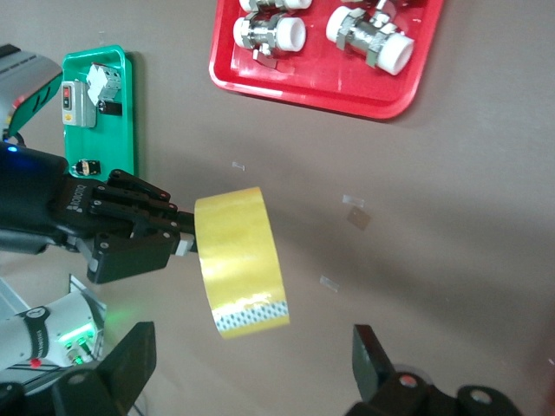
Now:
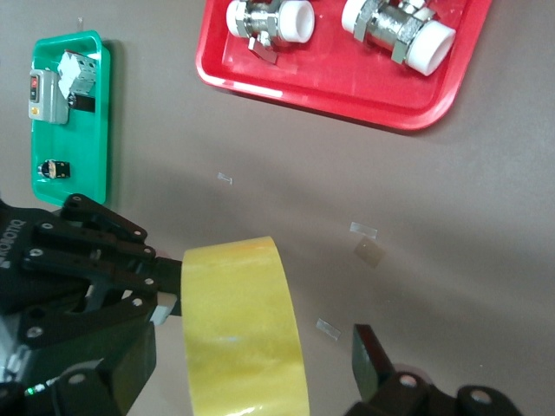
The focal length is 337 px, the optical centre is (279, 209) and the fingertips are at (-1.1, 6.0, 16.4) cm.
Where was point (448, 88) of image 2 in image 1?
[411, 85]
